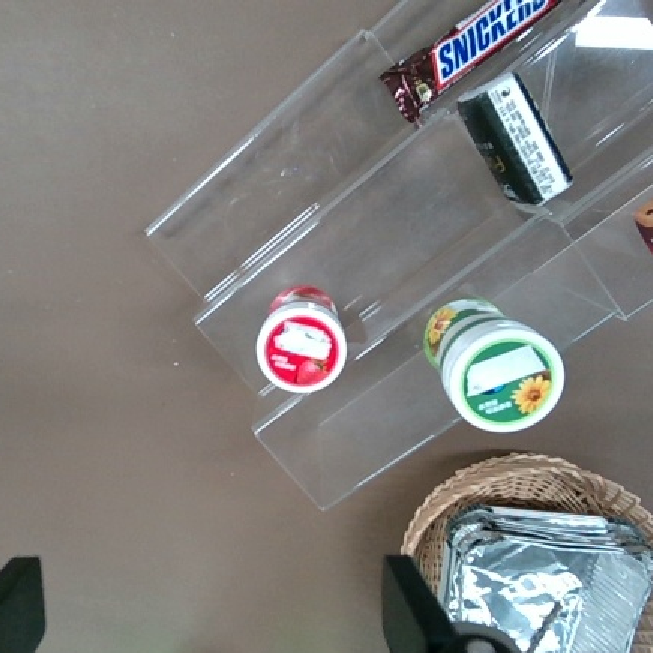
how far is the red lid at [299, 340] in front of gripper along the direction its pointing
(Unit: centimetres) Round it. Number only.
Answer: 20
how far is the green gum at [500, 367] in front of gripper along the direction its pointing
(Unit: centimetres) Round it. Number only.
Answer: 13
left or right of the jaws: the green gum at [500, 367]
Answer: right
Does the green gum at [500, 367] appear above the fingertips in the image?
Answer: yes
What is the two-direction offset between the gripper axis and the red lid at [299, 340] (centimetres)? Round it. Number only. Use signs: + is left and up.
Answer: [-4, 4]
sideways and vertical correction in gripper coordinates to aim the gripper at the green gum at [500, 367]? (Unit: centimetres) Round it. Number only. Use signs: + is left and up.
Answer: [-13, 3]
